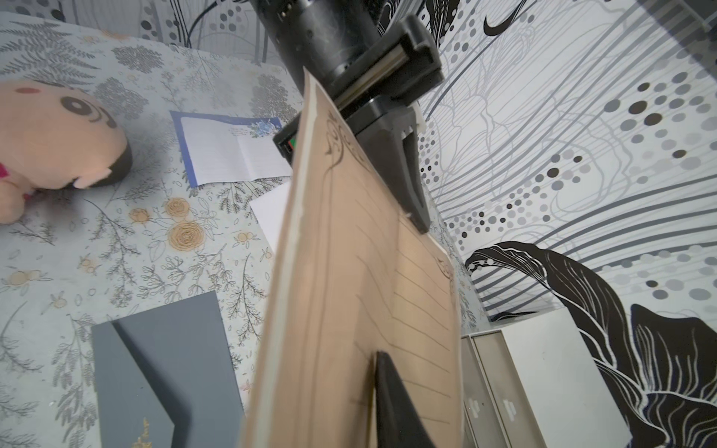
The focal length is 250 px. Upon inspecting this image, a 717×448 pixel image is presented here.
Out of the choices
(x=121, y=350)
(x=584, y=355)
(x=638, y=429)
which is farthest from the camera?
(x=638, y=429)

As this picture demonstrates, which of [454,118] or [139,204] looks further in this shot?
[454,118]

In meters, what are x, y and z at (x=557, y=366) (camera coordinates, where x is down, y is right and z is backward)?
(0.163, 0.249, -0.308)

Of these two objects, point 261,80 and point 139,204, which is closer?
point 139,204

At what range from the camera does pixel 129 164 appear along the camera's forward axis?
0.31 metres

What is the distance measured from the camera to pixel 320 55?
130 millimetres

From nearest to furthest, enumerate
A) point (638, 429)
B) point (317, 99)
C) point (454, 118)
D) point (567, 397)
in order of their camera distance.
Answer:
point (317, 99) → point (567, 397) → point (638, 429) → point (454, 118)

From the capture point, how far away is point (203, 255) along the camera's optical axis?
0.32 metres

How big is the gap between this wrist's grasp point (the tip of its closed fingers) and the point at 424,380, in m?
0.05

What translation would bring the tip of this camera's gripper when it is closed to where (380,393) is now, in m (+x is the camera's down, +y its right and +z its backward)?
(-0.003, 0.007, 0.019)

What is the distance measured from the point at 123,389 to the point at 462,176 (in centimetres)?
60.0

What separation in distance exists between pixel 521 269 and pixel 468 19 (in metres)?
0.47

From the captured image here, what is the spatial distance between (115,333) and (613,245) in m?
0.63

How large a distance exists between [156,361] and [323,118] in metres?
0.30

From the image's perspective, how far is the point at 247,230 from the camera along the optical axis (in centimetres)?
36.1

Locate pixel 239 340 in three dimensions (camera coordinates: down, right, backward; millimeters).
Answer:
(130, -138, -300)

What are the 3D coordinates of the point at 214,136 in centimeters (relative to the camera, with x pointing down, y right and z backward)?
(-12.7, -21.8, -39.0)

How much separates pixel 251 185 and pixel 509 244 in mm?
476

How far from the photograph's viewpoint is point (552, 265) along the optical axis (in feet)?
1.41

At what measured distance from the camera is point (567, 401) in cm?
29.1

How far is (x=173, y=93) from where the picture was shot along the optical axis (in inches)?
15.89

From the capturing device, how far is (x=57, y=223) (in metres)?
0.27

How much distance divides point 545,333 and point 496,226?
219mm

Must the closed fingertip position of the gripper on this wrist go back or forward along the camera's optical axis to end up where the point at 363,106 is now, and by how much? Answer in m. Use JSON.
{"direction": "forward", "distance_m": 0.033}

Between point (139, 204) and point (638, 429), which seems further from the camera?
point (638, 429)

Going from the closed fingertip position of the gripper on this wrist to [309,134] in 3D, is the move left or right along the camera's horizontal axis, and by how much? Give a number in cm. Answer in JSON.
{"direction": "left", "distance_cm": 1.7}

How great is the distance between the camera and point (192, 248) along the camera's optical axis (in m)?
0.32
